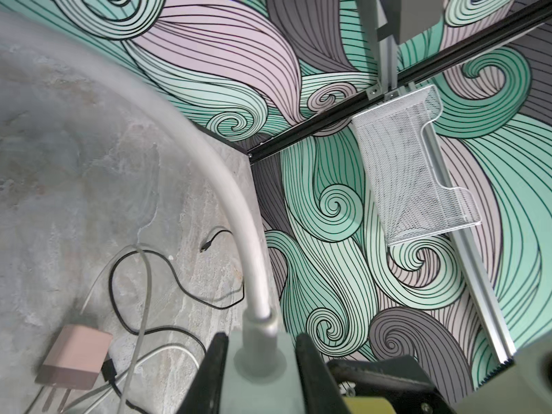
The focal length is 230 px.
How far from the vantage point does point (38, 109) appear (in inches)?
9.66

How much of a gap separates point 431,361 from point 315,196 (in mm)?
429

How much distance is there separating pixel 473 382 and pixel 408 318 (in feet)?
0.477

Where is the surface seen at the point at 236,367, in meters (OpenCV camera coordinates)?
(-0.013, 0.050, 0.076)

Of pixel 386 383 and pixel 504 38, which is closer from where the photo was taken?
pixel 386 383

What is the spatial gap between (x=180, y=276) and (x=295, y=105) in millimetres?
453

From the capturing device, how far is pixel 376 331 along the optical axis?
0.569 metres

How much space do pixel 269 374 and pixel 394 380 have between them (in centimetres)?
11.0

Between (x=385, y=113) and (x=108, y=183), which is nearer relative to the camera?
(x=108, y=183)

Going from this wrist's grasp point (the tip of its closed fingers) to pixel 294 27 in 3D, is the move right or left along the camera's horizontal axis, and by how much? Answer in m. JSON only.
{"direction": "right", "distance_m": 0.036}

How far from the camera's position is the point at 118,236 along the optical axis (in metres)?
0.282

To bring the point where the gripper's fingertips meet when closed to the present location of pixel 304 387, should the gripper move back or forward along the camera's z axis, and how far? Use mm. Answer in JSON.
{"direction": "back", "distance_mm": 29}

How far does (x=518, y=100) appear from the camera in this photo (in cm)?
50.0

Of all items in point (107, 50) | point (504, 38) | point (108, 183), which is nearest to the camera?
point (108, 183)

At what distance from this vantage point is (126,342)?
25.6cm

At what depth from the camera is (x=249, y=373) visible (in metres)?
0.074

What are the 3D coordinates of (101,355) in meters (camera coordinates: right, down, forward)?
(-0.170, 0.136, 0.211)

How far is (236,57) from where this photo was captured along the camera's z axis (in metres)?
0.409

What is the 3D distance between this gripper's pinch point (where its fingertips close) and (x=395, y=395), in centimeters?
11.2

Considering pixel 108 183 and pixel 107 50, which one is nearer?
pixel 108 183

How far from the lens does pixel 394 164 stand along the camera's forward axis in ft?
1.706

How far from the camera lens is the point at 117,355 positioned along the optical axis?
244 mm

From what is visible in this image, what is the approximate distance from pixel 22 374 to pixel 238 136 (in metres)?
0.568

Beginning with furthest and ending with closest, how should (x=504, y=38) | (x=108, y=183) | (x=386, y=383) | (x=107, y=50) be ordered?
1. (x=504, y=38)
2. (x=107, y=50)
3. (x=108, y=183)
4. (x=386, y=383)

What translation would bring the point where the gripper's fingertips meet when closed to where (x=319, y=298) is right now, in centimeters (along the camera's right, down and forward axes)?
(12.2, 17.8, 53.3)

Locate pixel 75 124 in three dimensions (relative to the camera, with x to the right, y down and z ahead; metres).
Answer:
(-0.252, -0.097, 0.275)

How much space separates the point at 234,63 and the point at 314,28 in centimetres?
14.5
